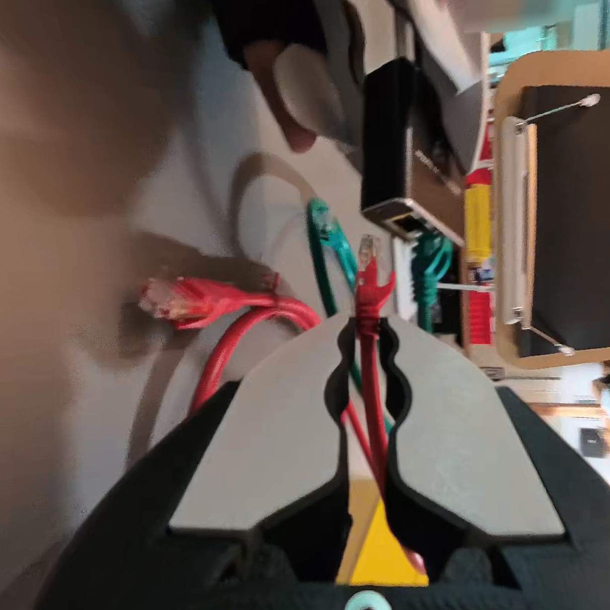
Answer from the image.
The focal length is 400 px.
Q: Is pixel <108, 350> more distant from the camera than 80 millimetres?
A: Yes
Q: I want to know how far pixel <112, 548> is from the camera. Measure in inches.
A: ~2.5 inches
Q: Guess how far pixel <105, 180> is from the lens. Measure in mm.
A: ~124 millimetres
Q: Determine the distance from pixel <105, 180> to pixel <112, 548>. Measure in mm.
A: ~96 millimetres
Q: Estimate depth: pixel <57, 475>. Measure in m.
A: ~0.104 metres
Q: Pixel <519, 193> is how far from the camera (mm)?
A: ~395 millimetres
